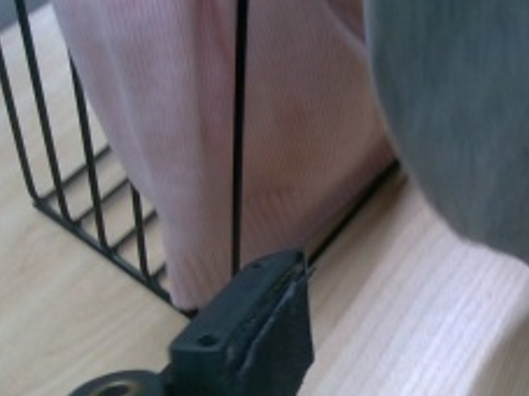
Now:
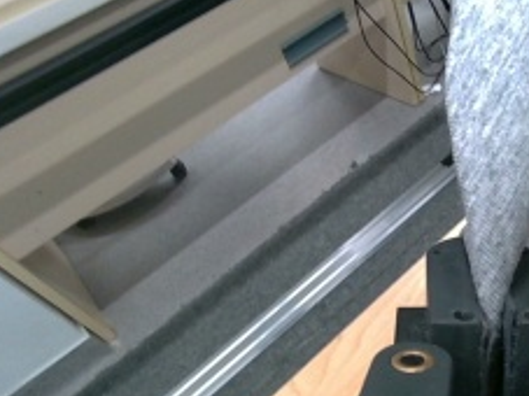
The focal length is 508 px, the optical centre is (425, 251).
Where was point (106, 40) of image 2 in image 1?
out of view
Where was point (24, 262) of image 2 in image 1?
out of view
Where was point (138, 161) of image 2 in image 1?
out of view
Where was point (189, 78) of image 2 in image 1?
out of view
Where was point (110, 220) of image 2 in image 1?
out of view
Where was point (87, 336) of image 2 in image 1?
out of view
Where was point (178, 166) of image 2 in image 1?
out of view
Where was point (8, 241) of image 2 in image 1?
out of view
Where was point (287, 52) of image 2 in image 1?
out of view
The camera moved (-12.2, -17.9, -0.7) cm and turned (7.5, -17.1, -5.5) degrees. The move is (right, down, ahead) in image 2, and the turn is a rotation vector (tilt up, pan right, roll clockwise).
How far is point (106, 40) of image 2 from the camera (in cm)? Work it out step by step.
In image 1: out of view, so can't triangulate
Depth ≈ 72.3 cm
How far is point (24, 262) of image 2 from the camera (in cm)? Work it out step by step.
In image 1: out of view, so can't triangulate
Depth ≈ 112.4 cm
